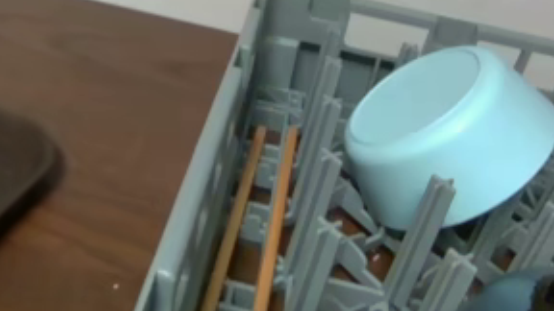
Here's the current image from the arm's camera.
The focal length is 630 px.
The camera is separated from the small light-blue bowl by 12.1 inches.
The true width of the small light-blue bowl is 4.1 inches.
